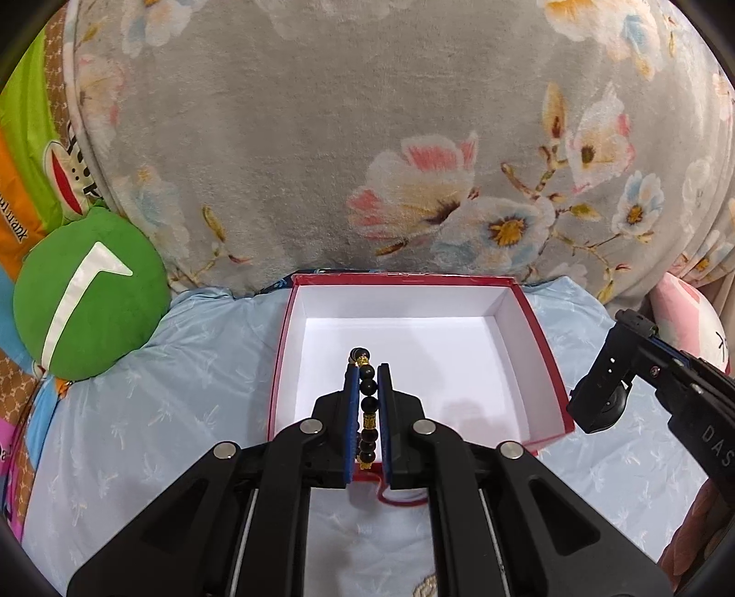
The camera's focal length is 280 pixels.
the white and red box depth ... 392 mm.
